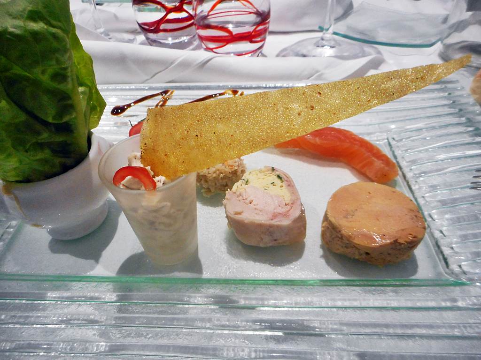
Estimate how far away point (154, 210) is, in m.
0.144
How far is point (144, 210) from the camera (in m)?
0.144
